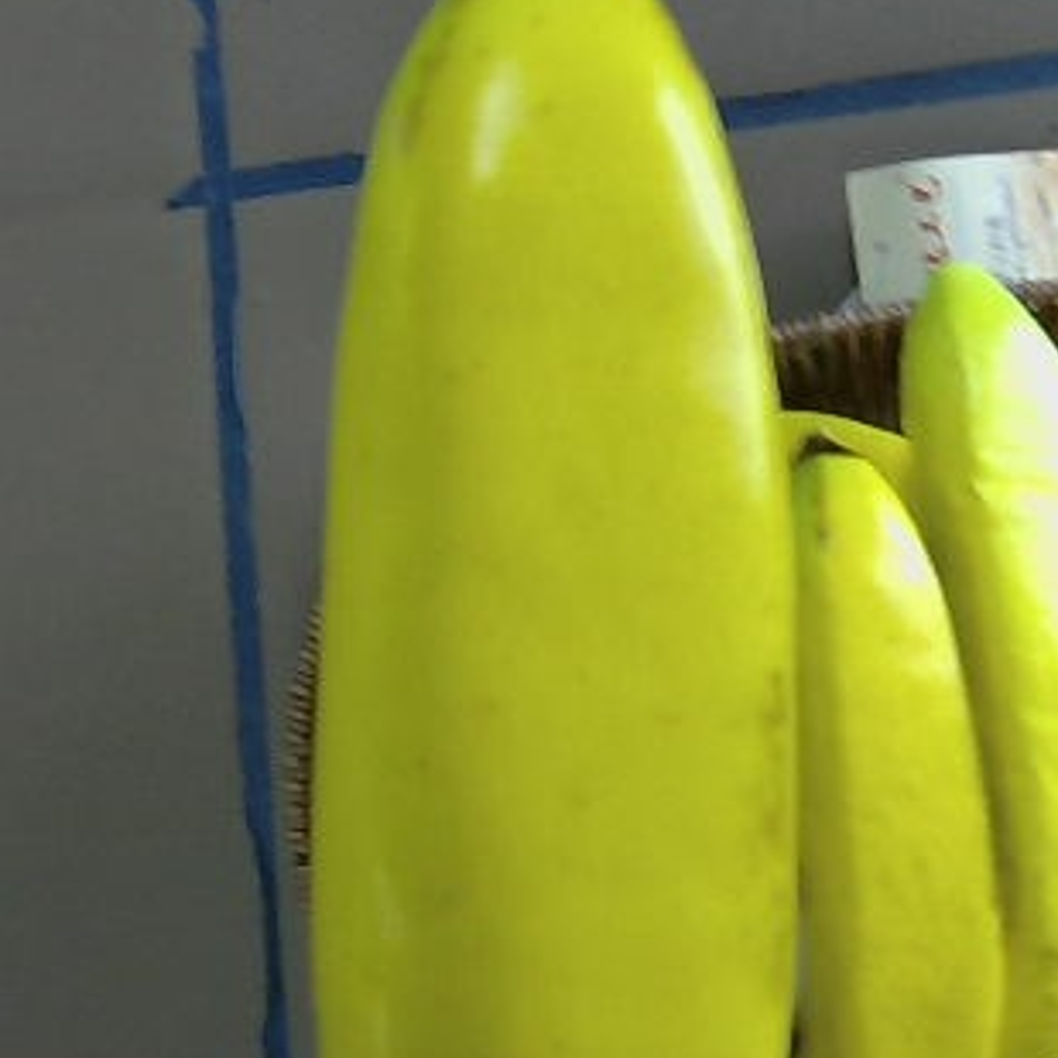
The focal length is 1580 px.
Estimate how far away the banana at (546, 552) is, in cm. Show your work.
True span ~ 3.8 cm
Edges: (323, 552), (792, 552)
Span in pixels = 792 - 323 = 469 px
Distance from the camera = focal length * true span / span in pixels = 1580 * 3.8 / 469 = 12.8 cm
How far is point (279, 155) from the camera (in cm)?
47.6
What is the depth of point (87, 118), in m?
0.483
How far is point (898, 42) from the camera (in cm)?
44.7
